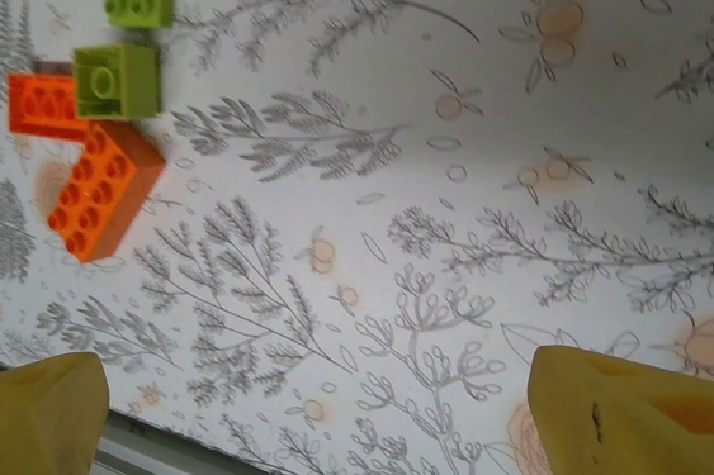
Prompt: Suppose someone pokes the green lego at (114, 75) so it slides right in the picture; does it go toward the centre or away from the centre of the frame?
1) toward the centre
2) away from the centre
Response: 1) toward the centre

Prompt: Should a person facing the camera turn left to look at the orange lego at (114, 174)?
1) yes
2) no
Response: 2) no

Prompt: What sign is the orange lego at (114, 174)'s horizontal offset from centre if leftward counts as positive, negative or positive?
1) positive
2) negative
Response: 1) positive

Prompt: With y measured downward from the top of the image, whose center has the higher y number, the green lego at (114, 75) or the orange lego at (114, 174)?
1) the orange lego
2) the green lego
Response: 1) the orange lego

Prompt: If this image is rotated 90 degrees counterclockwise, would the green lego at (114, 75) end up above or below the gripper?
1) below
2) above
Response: 1) below

